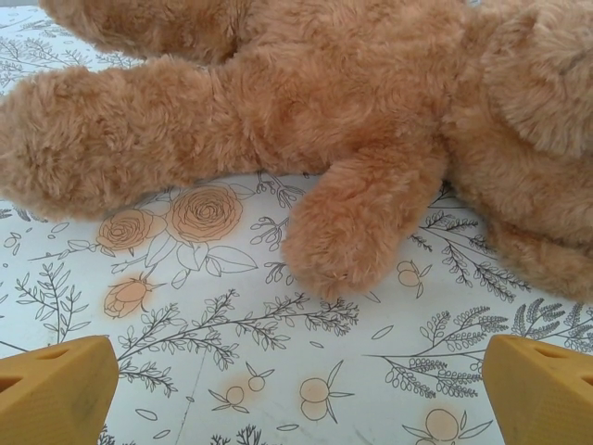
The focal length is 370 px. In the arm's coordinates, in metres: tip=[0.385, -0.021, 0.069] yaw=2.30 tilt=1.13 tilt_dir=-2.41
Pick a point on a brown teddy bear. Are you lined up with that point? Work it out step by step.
Brown teddy bear: pixel (392, 97)
Spot straight below the gripper: (302, 404)
Gap right in the image ≈ 0.040 m
Gap up in the image ≈ 0.101 m
Image right, in the arm's axes = (cos(yaw), sin(yaw)) = (cos(2.30), sin(2.30)) = (-0.666, 0.746)
Image up, in the arm's axes = (-sin(yaw), cos(yaw)) = (-0.746, -0.666)
Move = gap right × image right + gap up × image up = 0.040 × (-0.666, 0.746) + 0.101 × (-0.746, -0.666) = (-0.102, -0.037) m
Target = tip + move = (0.385, -0.021) + (-0.102, -0.037) = (0.283, -0.058) m
Distance to move = √((-0.102)² + (-0.037)²) = 0.109 m
Lined up (within 0.02 m)? 0.109 ≥ 0.02, so no
